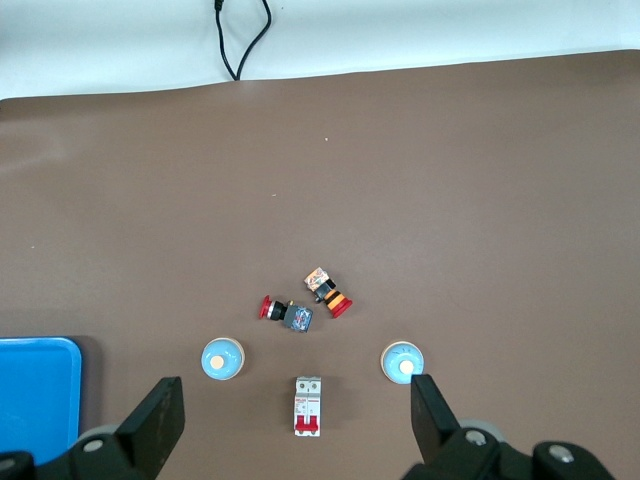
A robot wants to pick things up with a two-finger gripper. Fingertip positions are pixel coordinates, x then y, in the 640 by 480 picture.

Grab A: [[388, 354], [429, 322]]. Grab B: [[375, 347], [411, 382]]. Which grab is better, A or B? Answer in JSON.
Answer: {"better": "B", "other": "finger_hits_object"}

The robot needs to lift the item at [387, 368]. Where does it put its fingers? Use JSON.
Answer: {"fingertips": [[384, 342], [411, 373]]}

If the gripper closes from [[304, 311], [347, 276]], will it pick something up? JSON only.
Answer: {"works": false, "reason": "blocked"}

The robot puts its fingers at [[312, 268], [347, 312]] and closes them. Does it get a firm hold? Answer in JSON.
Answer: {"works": true}

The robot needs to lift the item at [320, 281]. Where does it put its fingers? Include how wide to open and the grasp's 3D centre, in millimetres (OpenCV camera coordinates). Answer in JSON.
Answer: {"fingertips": [[313, 304], [339, 282]], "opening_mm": 52, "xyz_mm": [6, 81, 608]}

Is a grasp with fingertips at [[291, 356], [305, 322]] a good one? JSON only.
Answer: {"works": false, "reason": "finger_hits_object"}

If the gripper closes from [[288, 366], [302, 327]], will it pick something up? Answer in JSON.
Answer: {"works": false, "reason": "finger_hits_object"}

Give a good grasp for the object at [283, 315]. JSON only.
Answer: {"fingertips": [[281, 329], [294, 294]]}

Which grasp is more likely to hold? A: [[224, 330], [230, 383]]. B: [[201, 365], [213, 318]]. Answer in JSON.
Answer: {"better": "A", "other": "slips"}

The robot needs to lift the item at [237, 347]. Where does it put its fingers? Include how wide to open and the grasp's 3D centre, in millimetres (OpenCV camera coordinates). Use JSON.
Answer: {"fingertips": [[212, 334], [239, 379]], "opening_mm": 80, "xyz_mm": [-147, 176, 588]}

